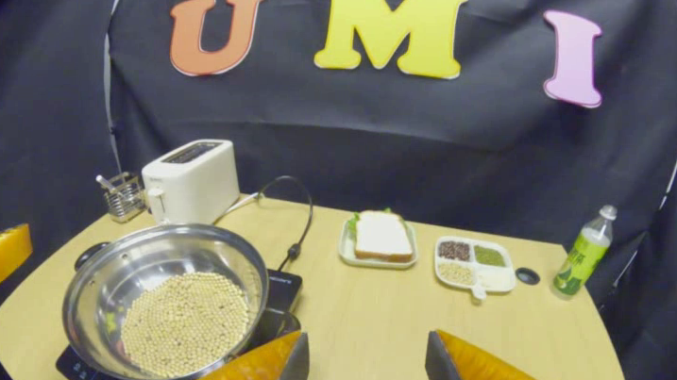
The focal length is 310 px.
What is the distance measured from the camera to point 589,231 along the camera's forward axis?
0.387m

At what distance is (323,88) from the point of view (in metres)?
0.729

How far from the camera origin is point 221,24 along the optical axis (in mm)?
660

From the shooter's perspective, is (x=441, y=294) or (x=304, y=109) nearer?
(x=441, y=294)

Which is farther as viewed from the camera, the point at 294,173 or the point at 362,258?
the point at 294,173

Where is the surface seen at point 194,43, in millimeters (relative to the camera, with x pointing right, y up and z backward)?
(-408, 472, -691)

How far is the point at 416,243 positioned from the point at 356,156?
0.308 m

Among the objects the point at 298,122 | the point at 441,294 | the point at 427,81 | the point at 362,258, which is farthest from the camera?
the point at 298,122

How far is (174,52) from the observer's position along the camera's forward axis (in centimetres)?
70.7

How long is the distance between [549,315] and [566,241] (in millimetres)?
478

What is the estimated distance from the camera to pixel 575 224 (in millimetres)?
705

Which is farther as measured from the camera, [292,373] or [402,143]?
[402,143]

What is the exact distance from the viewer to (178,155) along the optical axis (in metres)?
0.636

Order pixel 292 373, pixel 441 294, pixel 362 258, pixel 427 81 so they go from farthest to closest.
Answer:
pixel 427 81 → pixel 362 258 → pixel 441 294 → pixel 292 373

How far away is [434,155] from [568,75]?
17.67 inches

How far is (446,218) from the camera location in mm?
811

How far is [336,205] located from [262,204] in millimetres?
215

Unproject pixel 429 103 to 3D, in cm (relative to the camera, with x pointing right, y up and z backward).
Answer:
(21.7, 24.7, -69.9)

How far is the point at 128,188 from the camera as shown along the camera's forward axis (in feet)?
1.985

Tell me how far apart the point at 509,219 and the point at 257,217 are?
680 millimetres

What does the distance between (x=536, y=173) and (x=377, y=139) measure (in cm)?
44.2

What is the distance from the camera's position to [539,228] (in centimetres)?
74.9

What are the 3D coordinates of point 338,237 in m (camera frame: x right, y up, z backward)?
(-0.001, -0.113, -0.637)
